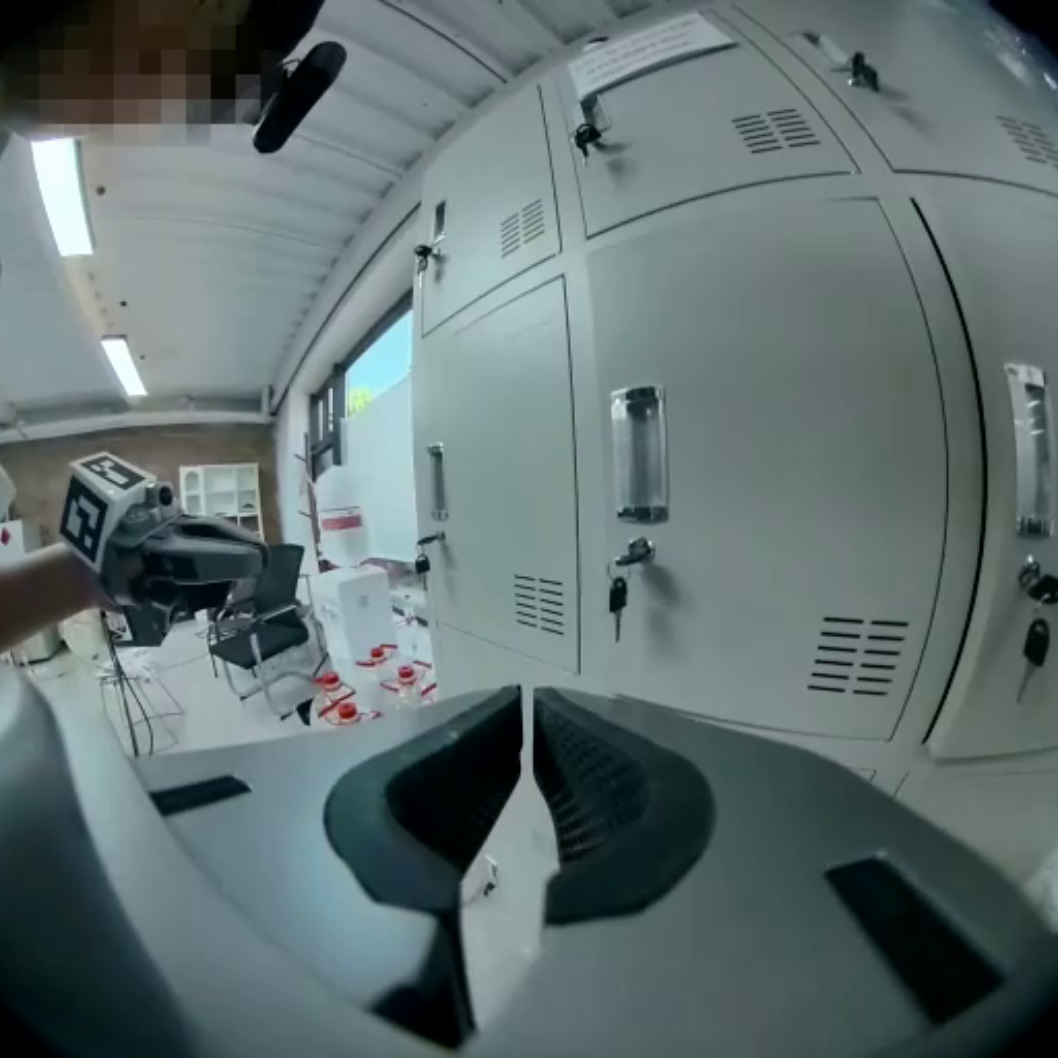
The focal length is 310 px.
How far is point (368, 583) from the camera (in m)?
1.490
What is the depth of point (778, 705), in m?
0.198
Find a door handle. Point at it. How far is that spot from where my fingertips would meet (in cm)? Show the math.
Where the fingertips would meet: at (506, 676), depth ≈ 10.7 cm
Door handle: at (637, 451), depth ≈ 25.6 cm
Forward = object depth - fingertip depth = 25.6 - 10.7 = 14.9 cm
Right of the fingertips ≈ 10.4 cm
Down from the fingertips ≈ -12.1 cm
Total distance = sqrt(forward^2 + right^2 + down^2) = sqrt(14.9^2 + 10.4^2 + (-12.1)^2) = 21.8 cm
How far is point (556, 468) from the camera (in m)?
0.313
